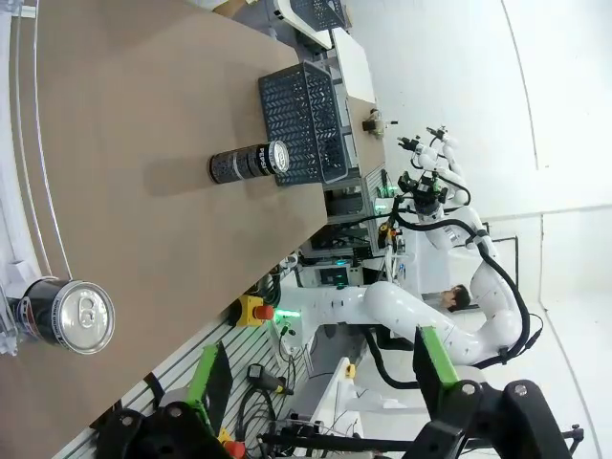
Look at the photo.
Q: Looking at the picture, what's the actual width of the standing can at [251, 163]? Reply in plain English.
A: Somewhere near 5.3 centimeters.
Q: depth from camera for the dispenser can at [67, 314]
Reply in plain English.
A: I'd estimate 20.1 centimeters.
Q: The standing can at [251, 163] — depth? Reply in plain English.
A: Maybe 56.3 centimeters.
